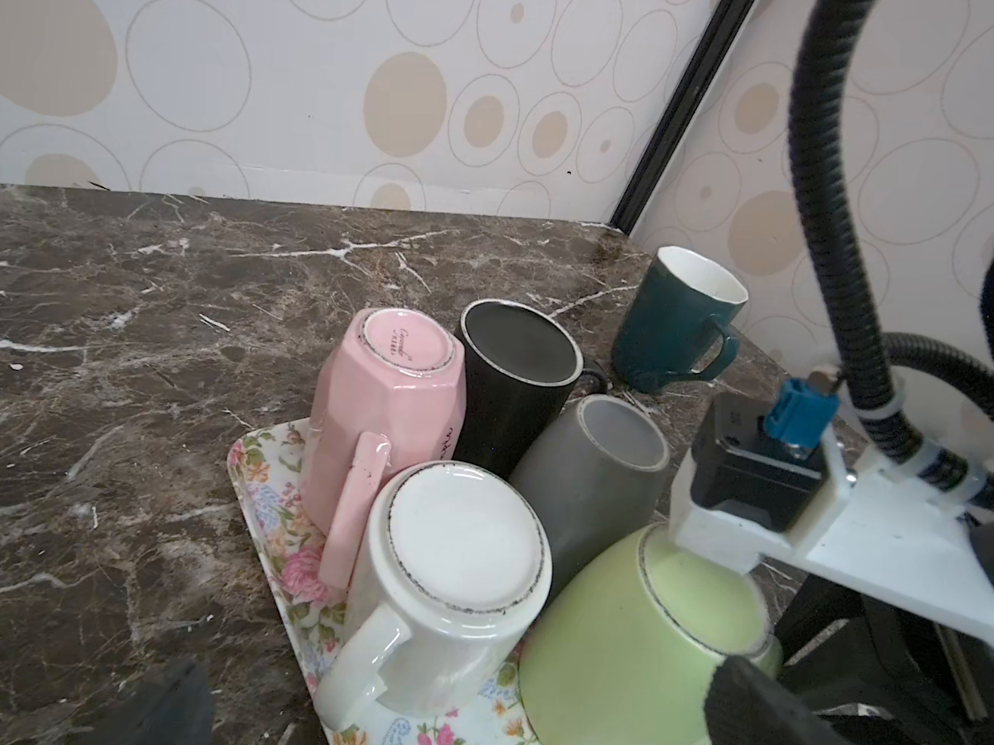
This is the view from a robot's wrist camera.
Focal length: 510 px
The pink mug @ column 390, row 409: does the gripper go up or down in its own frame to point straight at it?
In the gripper's frame, the vertical direction toward the pink mug @ column 390, row 409 is down.
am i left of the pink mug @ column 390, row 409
no
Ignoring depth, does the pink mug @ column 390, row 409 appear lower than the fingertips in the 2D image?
No.
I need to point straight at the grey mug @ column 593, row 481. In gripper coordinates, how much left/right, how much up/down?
The sideways and vertical offset from the gripper's axis to the grey mug @ column 593, row 481 is 70 mm right and 59 mm down.
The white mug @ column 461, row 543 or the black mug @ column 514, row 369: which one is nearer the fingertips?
The white mug is nearer.
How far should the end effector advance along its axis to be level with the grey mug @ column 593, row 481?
Roughly 146 mm.
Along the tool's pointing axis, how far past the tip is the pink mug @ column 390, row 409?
I'd say 146 mm.
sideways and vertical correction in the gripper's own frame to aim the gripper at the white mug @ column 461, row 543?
The gripper should go 4 mm right and 59 mm down.
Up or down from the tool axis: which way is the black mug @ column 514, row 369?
In the gripper's own frame, pointing straight at the black mug @ column 514, row 369 requires the gripper to move down.
